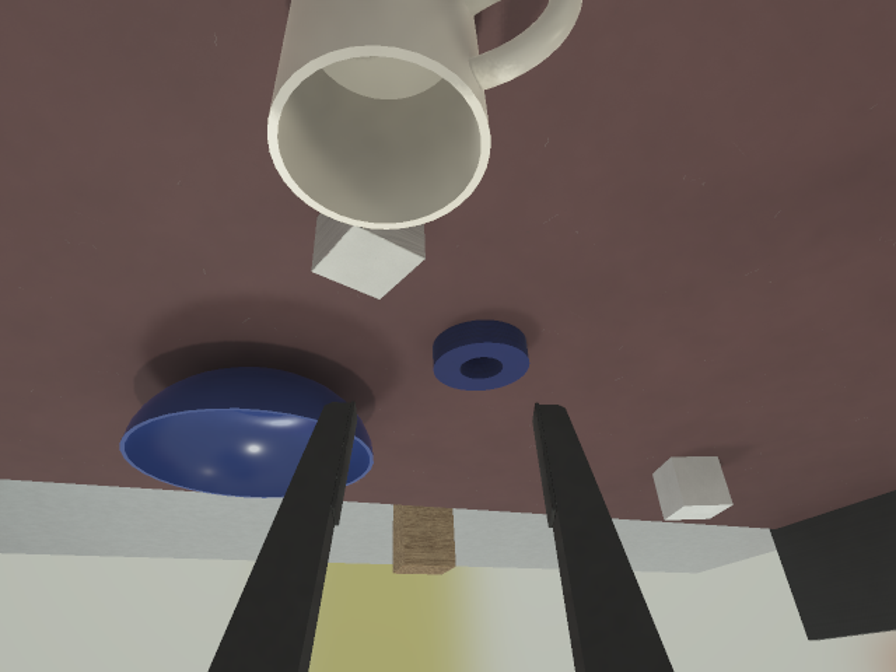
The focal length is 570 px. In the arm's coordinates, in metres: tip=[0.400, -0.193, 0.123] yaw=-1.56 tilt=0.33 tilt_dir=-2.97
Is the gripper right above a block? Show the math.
Block: pixel (366, 255)
Going straight down, the gripper lands at: (426, 45)
Gap right in the image ≈ -0.033 m
Gap up in the image ≈ -0.086 m
Image right, in the arm's axes = (cos(yaw), sin(yaw)) = (cos(-1.56), sin(-1.56)) = (0.011, -1.000)
Image up, in the arm's axes = (-sin(yaw), cos(yaw)) = (1.000, 0.011)
Move = gap right × image right + gap up × image up = -0.033 × (0.011, -1.000) + (-0.086) × (1.000, 0.011) = (-0.086, 0.032) m
Target = tip + move = (0.400, -0.193) + (-0.086, 0.032) = (0.314, -0.161) m
Distance to move = √((-0.086)² + 0.032²) = 0.092 m
Lined up (within 0.02 m)? 0.092 ≥ 0.02, so no
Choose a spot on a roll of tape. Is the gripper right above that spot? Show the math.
Roll of tape: pixel (475, 345)
Going straight down, the gripper lands at: (426, 45)
Gap right in the image ≈ 0.028 m
Gap up in the image ≈ -0.204 m
Image right, in the arm's axes = (cos(yaw), sin(yaw)) = (cos(-1.56), sin(-1.56)) = (0.011, -1.000)
Image up, in the arm's axes = (-sin(yaw), cos(yaw)) = (1.000, 0.011)
Move = gap right × image right + gap up × image up = 0.028 × (0.011, -1.000) + (-0.204) × (1.000, 0.011) = (-0.204, -0.030) m
Target = tip + move = (0.400, -0.193) + (-0.204, -0.030) = (0.196, -0.223) m
Distance to move = √((-0.204)² + (-0.030)²) = 0.206 m
Lined up (within 0.02 m)? 0.206 ≥ 0.02, so no
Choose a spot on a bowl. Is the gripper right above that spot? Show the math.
Bowl: pixel (234, 437)
Going straight down, the gripper lands at: (426, 45)
Gap right in the image ≈ -0.182 m
Gap up in the image ≈ -0.350 m
Image right, in the arm's axes = (cos(yaw), sin(yaw)) = (cos(-1.56), sin(-1.56)) = (0.011, -1.000)
Image up, in the arm's axes = (-sin(yaw), cos(yaw)) = (1.000, 0.011)
Move = gap right × image right + gap up × image up = -0.182 × (0.011, -1.000) + (-0.350) × (1.000, 0.011) = (-0.352, 0.178) m
Target = tip + move = (0.400, -0.193) + (-0.352, 0.178) = (0.048, -0.015) m
Distance to move = √((-0.352)² + 0.178²) = 0.394 m
Lined up (within 0.02 m)? 0.394 ≥ 0.02, so no
